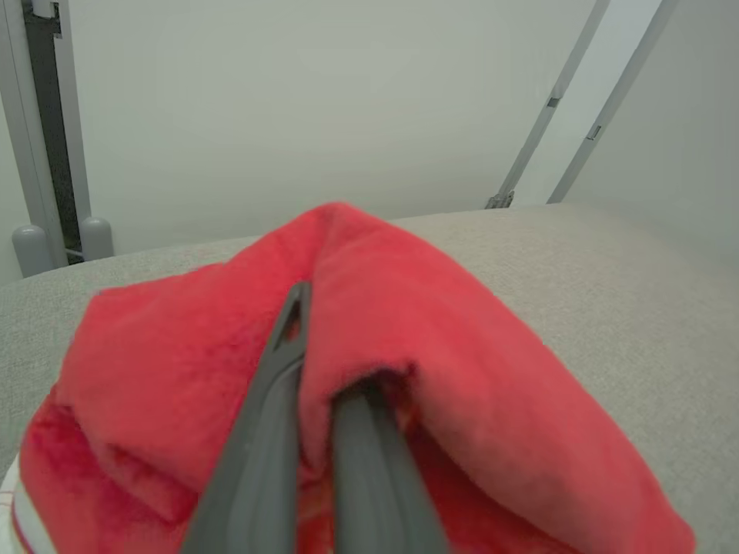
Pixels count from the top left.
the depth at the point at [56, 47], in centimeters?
35.1 cm
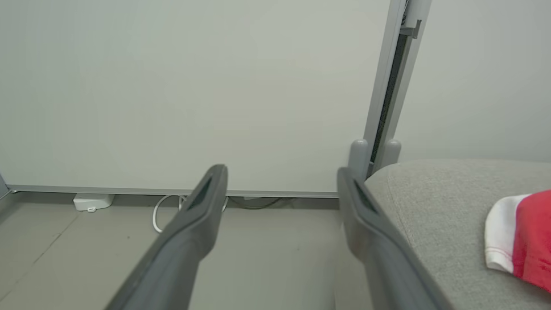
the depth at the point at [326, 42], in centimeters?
54.5 cm
